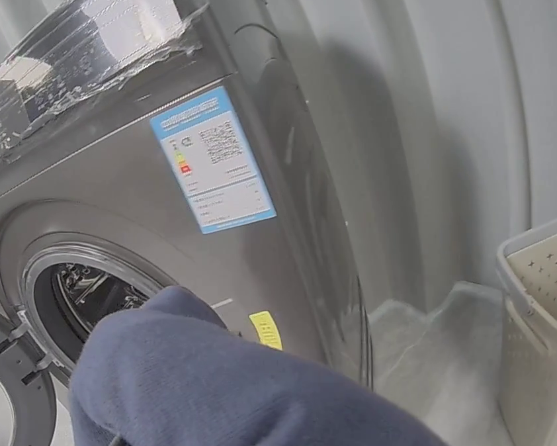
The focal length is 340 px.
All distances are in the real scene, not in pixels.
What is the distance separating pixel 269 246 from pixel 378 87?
0.542 meters

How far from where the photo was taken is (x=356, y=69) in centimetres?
71.1

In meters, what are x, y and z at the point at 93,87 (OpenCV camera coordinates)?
(-0.140, -0.111, 0.235)

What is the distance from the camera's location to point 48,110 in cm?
25.0

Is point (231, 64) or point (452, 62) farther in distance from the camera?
point (452, 62)

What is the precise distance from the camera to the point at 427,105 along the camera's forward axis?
762 millimetres

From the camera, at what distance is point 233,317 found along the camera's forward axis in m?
0.343

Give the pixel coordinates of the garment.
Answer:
(284, 439)

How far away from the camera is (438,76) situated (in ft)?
2.434

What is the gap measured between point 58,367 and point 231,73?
586 millimetres

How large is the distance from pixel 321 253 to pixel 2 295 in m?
0.505

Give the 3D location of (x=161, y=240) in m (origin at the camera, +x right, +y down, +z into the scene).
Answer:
(-0.109, 0.017, 0.313)

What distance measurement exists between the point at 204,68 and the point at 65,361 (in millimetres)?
529

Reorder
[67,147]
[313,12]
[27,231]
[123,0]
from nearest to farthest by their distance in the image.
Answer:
[123,0], [67,147], [27,231], [313,12]

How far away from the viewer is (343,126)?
80.7 cm

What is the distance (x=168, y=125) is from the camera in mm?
255

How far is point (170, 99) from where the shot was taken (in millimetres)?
245

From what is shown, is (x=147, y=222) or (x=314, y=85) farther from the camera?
(x=314, y=85)
